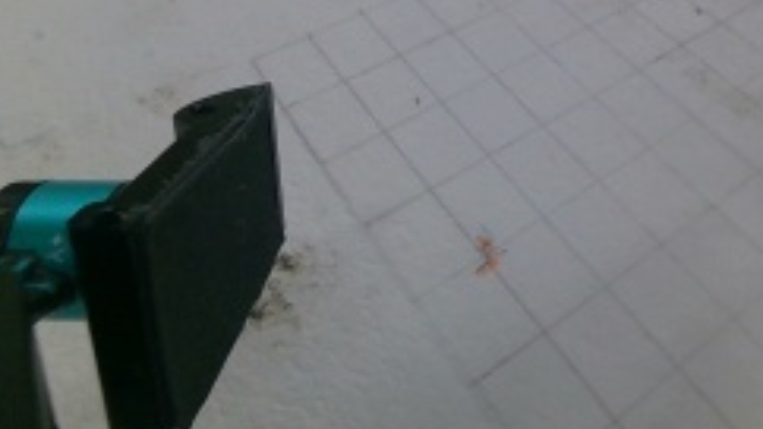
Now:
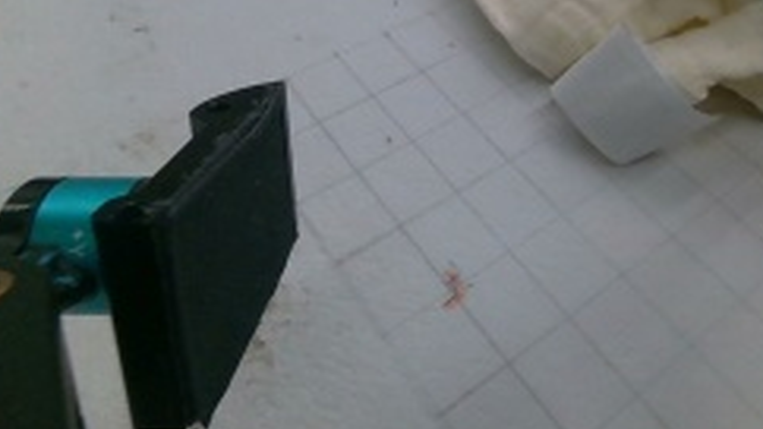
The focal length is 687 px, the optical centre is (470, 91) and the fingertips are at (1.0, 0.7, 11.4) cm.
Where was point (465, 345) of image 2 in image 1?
[498, 312]
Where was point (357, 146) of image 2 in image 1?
[385, 106]
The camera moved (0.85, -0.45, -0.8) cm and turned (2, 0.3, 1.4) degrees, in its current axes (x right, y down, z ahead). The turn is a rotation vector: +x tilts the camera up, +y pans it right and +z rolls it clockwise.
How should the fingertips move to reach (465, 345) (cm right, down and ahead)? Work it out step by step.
Match in image 1: (498, 312)
Lens distortion: small
Corrected for the turn = (498, 312) rotated by (-2, -0.3, -1.4) degrees = (500, 338)
Parallax in x = 500 - 465 = 35 px
Pixels from centre = 500 - 470 = 30 px
Depth = (focal length * move right - pixels from centre * move ahead) / parallax = (687 * 0.85 - 30 * (-0.8)) / 35 = (583.95 - (-24)) / 35 = 607.95 / 35 = 17.4 cm
Right of the camera = (x - centre x) * depth / focal length = (465 - 470) * 17.4 / 687 = -0.1 cm
Down from the camera = (y - centre y) * depth / focal length = (345 - 91) * 17.4 / 687 = 6.4 cm
Offset = (right, down, depth) - fingertips = (-0.1, 6.4, 17.4) - (1.0, 0.7, 11.4) = (-1.1, 5.7, 6.0) cm
Between the fingers? no
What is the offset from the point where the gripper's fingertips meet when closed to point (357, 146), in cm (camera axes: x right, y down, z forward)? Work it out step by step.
Match in image 1: (385, 106)
Lens distortion: small
Corrected for the turn = (385, 106) rotated by (-2, -0.3, -1.4) degrees = (382, 132)
Parallax in x = 382 - 357 = 25 px
Pixels from centre = 382 - 470 = -88 px
Depth = (focal length * move right - pixels from centre * move ahead) / parallax = (687 * 0.85 - (-88) * (-0.8)) / 25 = (583.95 - 70.4) / 25 = 513.55 / 25 = 20.5 cm
Right of the camera = (x - centre x) * depth / focal length = (357 - 470) * 20.5 / 687 = -3.4 cm
Down from the camera = (y - centre y) * depth / focal length = (146 - 91) * 20.5 / 687 = 1.6 cm
Offset = (right, down, depth) - fingertips = (-3.4, 1.6, 20.5) - (1.0, 0.7, 11.4) = (-4.4, 0.9, 9.1) cm
Between the fingers? no
